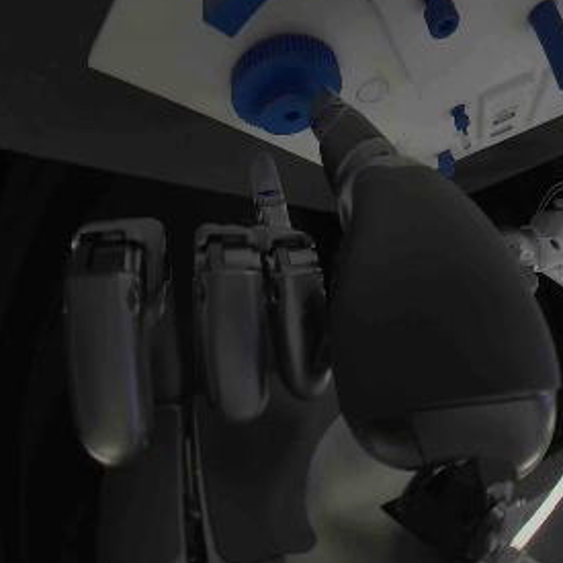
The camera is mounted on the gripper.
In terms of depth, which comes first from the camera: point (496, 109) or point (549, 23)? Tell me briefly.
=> The nearer one is point (549, 23).
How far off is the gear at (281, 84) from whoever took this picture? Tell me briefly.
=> Maybe 4.5 inches.
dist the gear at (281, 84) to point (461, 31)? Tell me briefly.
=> It comes to 3.7 inches.
